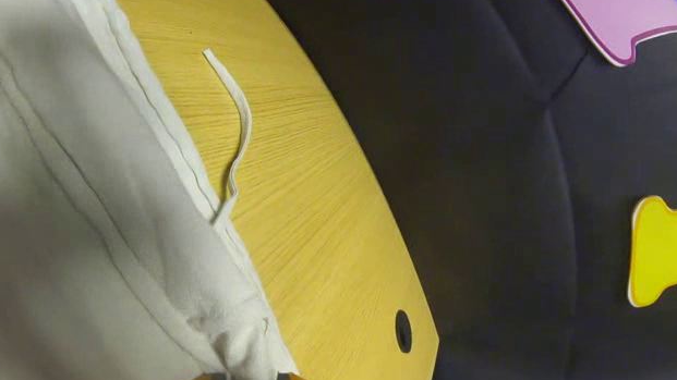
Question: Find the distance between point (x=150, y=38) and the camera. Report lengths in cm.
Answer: 19.2 cm

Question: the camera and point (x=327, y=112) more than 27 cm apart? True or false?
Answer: True

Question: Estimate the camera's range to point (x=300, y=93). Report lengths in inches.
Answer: 14.5 in

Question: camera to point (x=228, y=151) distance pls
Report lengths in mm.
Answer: 212 mm

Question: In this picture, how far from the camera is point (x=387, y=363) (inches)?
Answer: 11.8 in

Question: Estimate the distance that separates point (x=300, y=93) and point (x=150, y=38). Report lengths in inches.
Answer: 7.6 in

